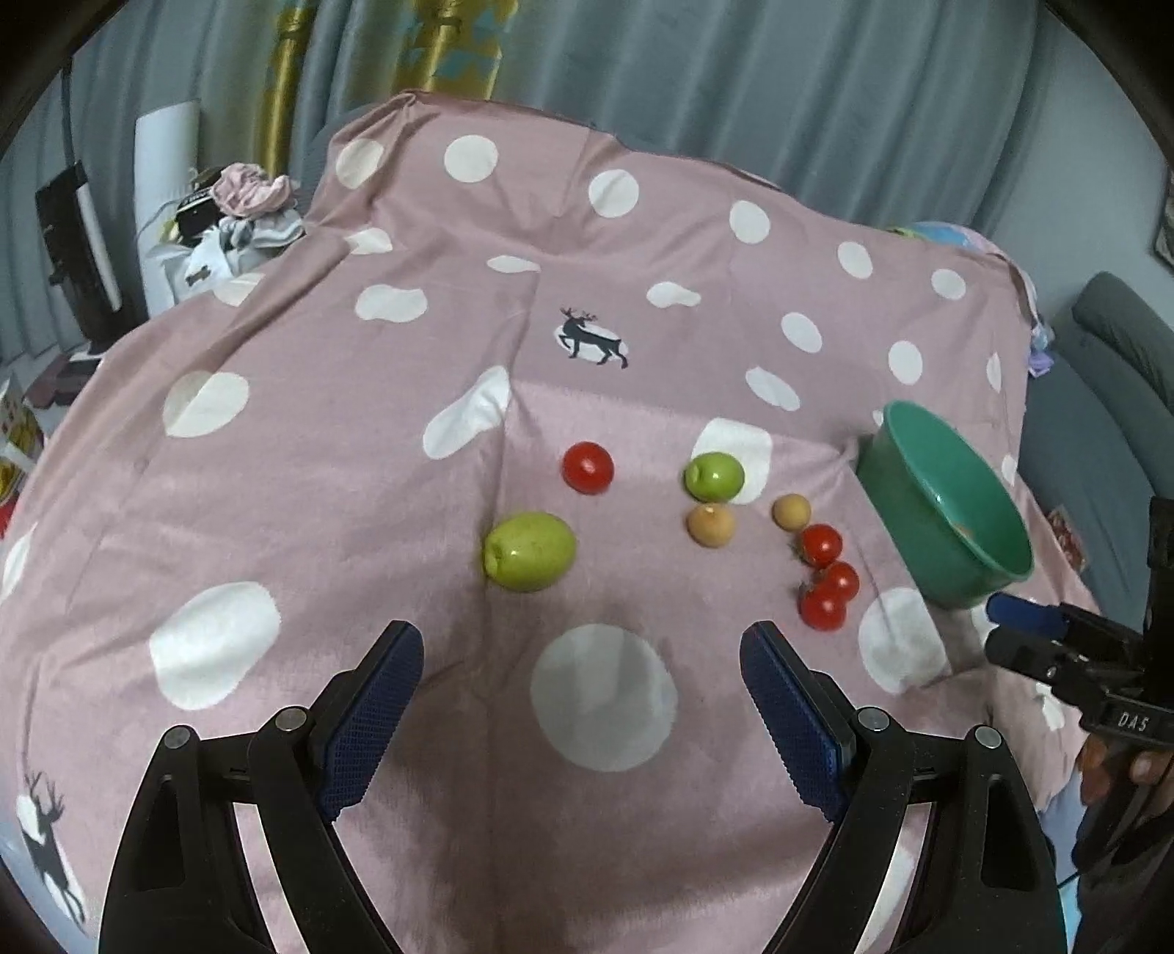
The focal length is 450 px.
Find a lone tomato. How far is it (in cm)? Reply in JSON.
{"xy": [587, 467], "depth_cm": 25.7}
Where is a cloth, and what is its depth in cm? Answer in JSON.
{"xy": [293, 456], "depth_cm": 22.3}
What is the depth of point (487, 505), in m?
0.21
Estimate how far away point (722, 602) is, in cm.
23.9
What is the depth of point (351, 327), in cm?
31.7
